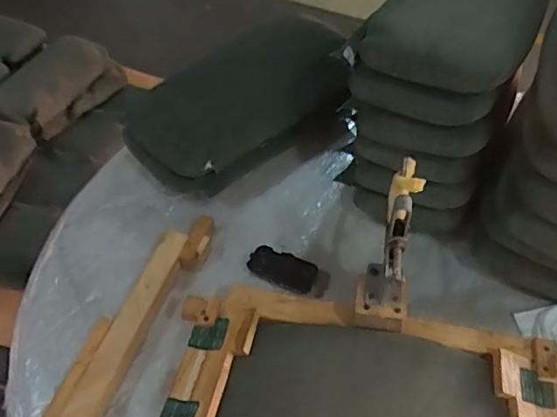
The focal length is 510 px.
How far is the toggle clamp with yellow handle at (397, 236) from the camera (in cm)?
59.7
